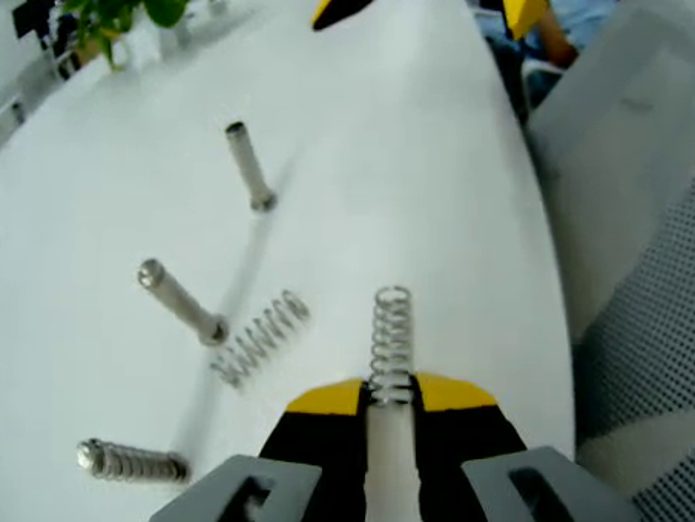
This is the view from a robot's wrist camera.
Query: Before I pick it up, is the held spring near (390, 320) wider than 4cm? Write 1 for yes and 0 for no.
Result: 0
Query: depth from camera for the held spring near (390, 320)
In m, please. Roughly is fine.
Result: 0.15
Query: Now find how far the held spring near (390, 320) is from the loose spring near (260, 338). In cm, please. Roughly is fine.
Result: 6
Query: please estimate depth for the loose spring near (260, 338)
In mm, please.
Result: 141
